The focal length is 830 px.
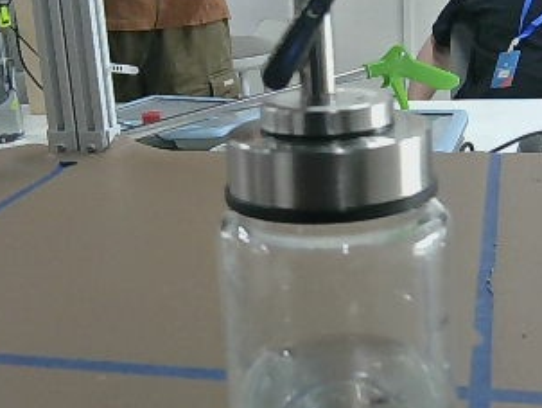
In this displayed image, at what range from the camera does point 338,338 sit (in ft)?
0.62

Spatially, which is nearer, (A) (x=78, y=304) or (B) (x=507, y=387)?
(B) (x=507, y=387)

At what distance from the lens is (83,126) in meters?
0.81

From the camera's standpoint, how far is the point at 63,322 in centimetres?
48.8

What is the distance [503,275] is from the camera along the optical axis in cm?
50.6

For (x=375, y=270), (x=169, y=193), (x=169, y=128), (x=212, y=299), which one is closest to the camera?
(x=375, y=270)

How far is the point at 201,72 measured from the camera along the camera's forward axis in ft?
6.28

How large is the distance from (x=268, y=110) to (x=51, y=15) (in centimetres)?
64.1

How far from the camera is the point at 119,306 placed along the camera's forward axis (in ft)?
1.65

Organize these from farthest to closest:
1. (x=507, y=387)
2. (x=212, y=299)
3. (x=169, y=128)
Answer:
(x=169, y=128)
(x=212, y=299)
(x=507, y=387)

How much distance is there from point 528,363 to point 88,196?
16.55 inches

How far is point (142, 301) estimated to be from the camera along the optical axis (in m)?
0.51

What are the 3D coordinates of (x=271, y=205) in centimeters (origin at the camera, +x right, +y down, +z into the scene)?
(0.0, 0.0, 18.7)

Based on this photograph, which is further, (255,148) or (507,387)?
(507,387)

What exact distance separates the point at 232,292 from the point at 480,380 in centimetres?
23.3

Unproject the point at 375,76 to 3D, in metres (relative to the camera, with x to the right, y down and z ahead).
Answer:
(0.163, -0.197, 1.270)

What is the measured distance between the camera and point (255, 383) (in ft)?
0.66

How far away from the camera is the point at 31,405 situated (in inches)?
16.01

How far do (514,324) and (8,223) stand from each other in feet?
1.31

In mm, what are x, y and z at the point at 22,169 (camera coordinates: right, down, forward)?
(-237, -33, 798)

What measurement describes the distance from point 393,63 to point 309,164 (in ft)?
3.65

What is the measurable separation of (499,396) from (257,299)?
0.750 ft

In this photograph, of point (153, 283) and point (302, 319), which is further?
point (153, 283)
